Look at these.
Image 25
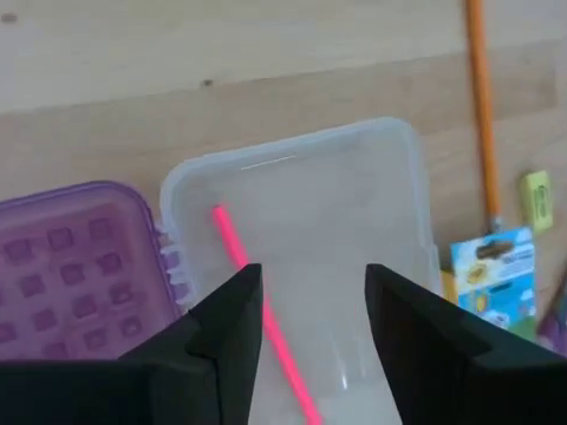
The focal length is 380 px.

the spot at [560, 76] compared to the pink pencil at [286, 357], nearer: The pink pencil at [286, 357]
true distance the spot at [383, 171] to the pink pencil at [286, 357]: 12.2 cm
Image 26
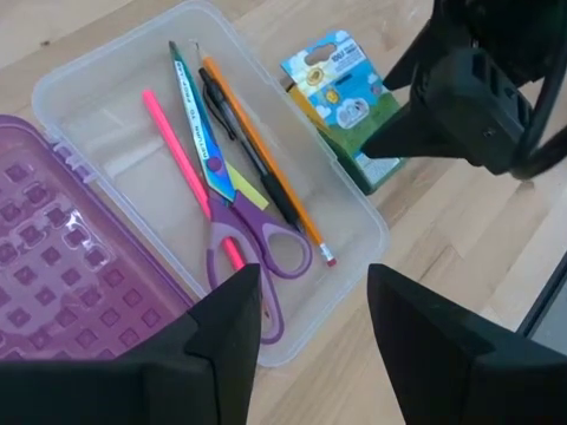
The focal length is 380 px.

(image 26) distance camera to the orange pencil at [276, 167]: 28.0 cm
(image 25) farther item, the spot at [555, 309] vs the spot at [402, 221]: The spot at [555, 309]
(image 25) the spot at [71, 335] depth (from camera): 17.6 cm
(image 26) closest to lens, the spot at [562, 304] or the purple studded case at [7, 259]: The purple studded case at [7, 259]
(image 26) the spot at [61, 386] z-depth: 3.6 cm
